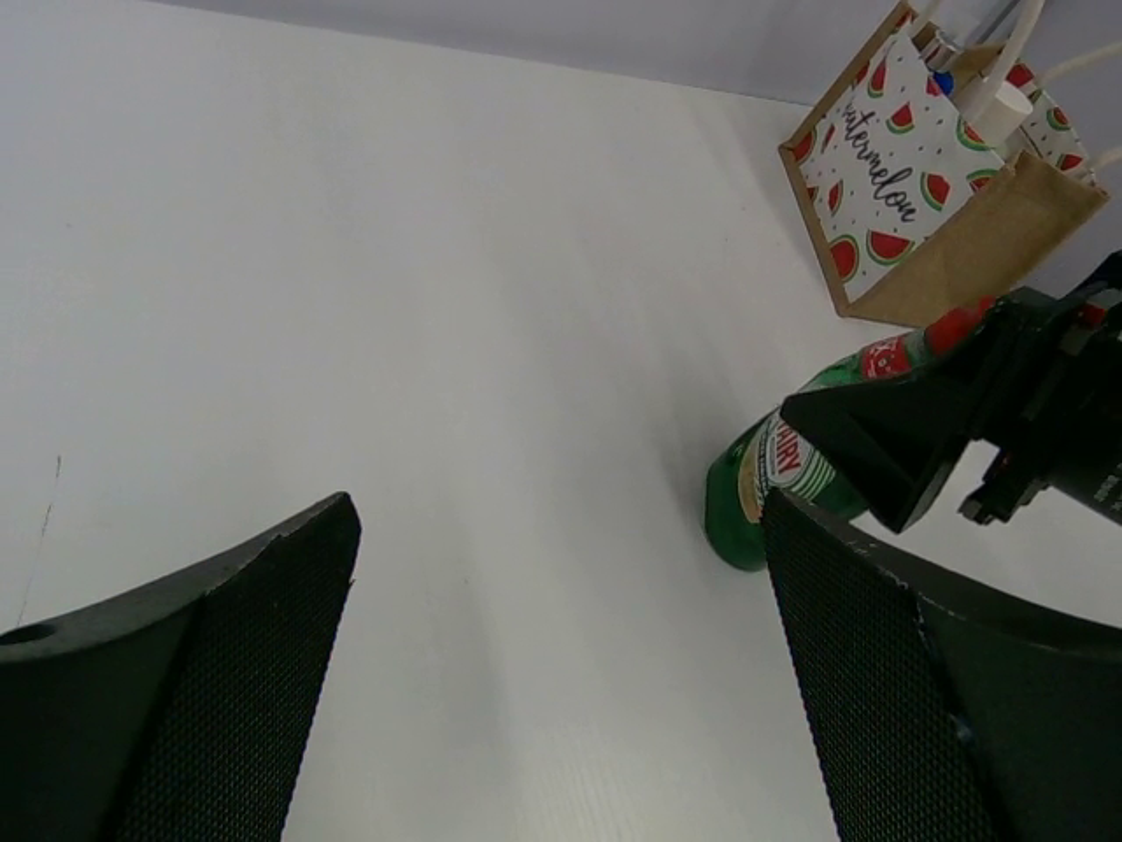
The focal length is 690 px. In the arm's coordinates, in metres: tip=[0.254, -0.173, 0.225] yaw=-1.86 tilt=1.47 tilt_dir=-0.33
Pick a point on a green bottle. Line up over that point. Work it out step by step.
Green bottle: at (768, 456)
Going straight down, the gripper lands at: (419, 699)
Error right in the image ≈ 0.156 m
Error up in the image ≈ 0.112 m
Image right, in the arm's axes = (cos(yaw), sin(yaw)) = (cos(-1.86), sin(-1.86)) = (-0.285, -0.958)
Image up, in the arm's axes = (-sin(yaw), cos(yaw)) = (0.958, -0.285)
Move = error right · image right + error up · image up = 0.156 · (-0.285, -0.958) + 0.112 · (0.958, -0.285) = (0.063, -0.181) m
New position = tip + move = (0.254, -0.173) + (0.063, -0.181) = (0.317, -0.354) m
Length of the move = √(0.063² + (-0.181)²) = 0.192 m
Lined up to begin with (within 0.02 m)? 0.192 ≥ 0.02, so no
